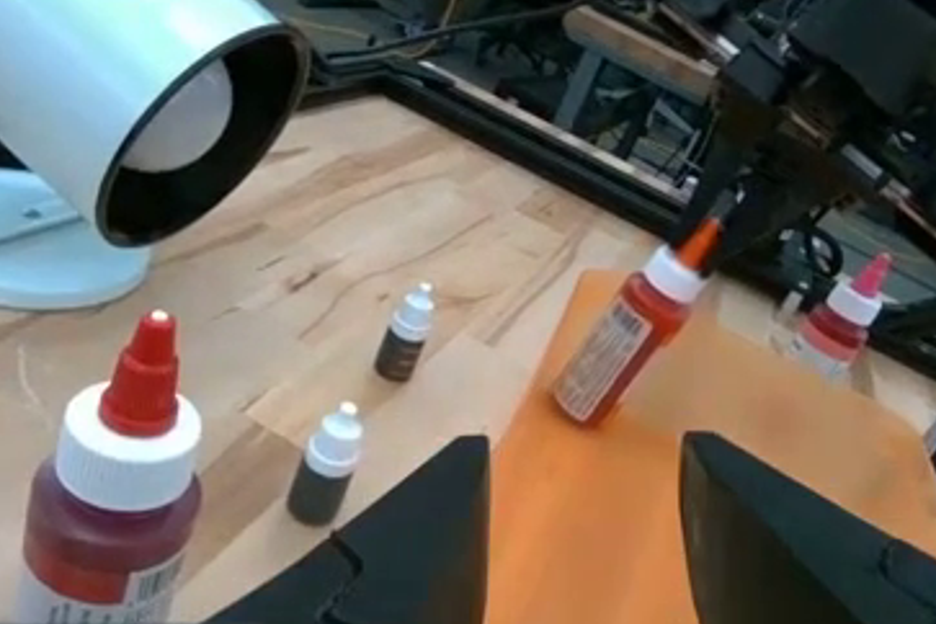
[INFO] fingertips to the red bottle @ x=117, y=488: 11 centimetres
[INFO] fingertips to the orange-tipped bottle @ x=651, y=308: 29 centimetres
[INFO] fingertips to the cylinder: 24 centimetres
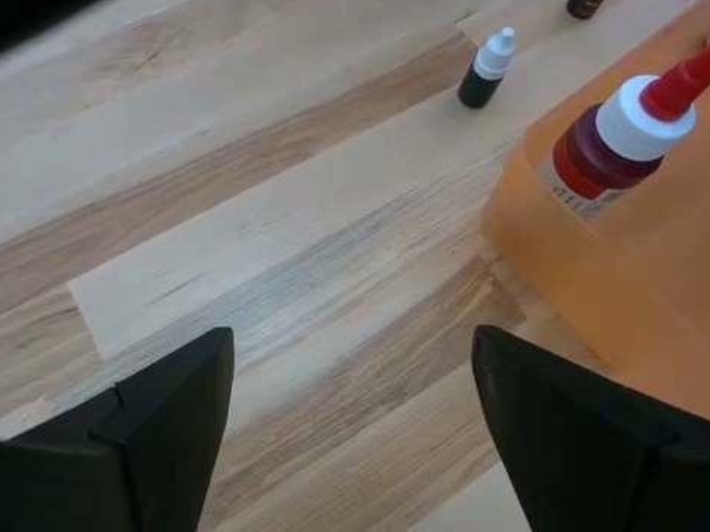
[INFO] fingertips to the red-tipped food coloring bottle: 13 centimetres
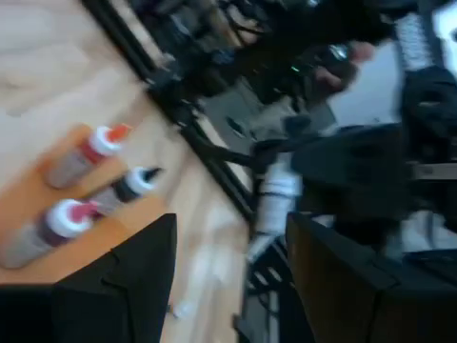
[INFO] fingertips to the white-capped bottle @ x=65, y=222: 18 centimetres
